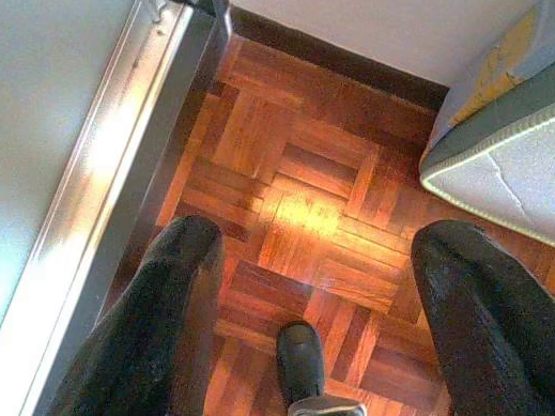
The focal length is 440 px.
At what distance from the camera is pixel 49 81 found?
0.448m

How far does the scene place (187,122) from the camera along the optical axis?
26.08 inches

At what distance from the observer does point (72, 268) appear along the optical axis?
0.557 m

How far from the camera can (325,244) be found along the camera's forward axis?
0.686 meters

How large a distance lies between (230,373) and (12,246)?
0.358 metres

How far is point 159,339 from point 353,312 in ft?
2.124

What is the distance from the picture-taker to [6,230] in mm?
467

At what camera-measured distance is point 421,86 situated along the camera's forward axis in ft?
2.124

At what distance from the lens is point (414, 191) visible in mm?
688

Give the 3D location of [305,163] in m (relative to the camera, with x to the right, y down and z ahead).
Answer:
(0.044, -0.071, 0.693)

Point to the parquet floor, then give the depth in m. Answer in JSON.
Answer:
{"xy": [308, 186], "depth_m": 0.691}

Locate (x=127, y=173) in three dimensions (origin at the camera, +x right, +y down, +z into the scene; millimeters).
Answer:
(-198, -45, 583)

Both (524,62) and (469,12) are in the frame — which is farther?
(469,12)

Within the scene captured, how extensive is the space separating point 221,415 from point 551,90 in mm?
609

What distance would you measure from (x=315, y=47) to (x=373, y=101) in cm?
12.5

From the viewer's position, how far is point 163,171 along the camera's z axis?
0.630 metres

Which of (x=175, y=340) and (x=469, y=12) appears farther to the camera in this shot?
(x=469, y=12)
